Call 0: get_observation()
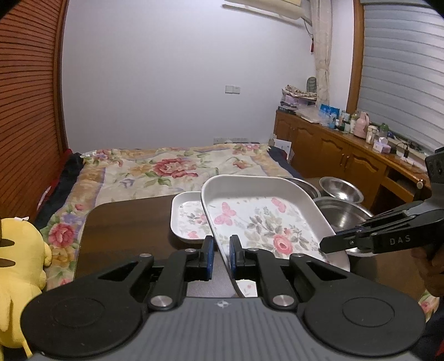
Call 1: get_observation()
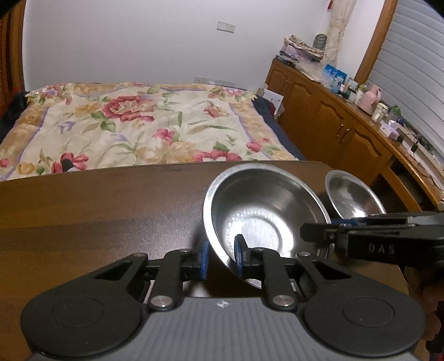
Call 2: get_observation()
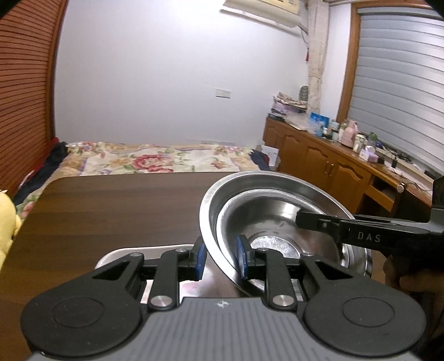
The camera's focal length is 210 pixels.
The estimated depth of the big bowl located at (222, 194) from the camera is 20 cm.
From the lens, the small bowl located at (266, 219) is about 22 cm away.
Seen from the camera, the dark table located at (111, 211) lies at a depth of 33 cm.
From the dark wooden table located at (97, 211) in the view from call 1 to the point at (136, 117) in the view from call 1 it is 74 cm.
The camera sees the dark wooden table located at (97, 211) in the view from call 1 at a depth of 18 cm.
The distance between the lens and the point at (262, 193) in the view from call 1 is 22 cm.
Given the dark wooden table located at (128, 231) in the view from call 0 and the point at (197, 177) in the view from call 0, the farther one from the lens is the point at (197, 177) in the view from call 0.
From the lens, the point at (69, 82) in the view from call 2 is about 141 cm away.
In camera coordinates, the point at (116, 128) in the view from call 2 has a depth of 185 cm.
